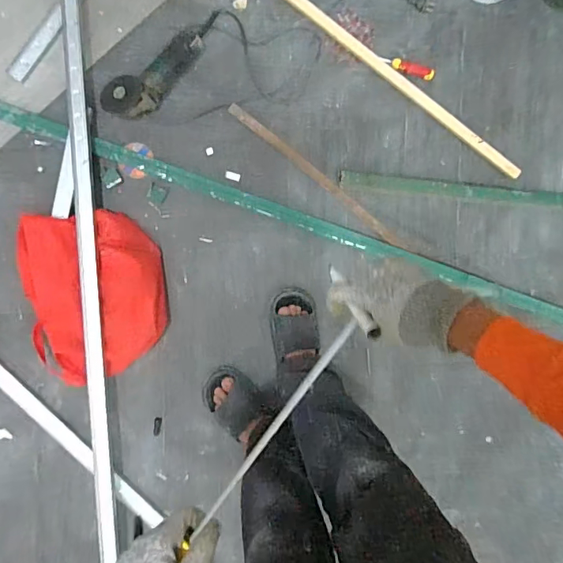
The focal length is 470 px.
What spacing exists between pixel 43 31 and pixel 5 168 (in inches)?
13.01

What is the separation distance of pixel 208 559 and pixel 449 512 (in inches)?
42.54

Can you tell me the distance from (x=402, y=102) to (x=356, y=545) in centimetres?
98.7

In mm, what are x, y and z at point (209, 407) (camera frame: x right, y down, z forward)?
(-180, 310, 1222)

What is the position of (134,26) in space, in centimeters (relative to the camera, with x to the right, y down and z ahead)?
(-35.5, -61.7, 107.7)

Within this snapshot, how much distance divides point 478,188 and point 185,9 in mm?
882

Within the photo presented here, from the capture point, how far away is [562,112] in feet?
4.196

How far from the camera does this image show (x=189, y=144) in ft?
3.699

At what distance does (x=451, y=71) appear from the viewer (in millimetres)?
1198

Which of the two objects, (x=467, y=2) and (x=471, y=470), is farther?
(x=471, y=470)

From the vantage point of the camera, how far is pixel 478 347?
1.532 feet

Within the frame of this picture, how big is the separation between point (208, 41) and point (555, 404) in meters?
1.033

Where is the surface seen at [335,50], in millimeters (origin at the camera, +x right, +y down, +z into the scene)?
(137, -584, 1128)

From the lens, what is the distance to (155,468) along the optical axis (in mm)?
1249

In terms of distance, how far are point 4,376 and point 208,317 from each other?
50.2 cm

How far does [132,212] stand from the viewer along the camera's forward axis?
3.711 ft

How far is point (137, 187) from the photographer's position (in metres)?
1.127

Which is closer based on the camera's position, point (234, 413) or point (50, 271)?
point (50, 271)

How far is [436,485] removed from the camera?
4.487 ft

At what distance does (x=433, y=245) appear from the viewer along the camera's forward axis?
1.281m

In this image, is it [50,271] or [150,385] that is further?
[150,385]
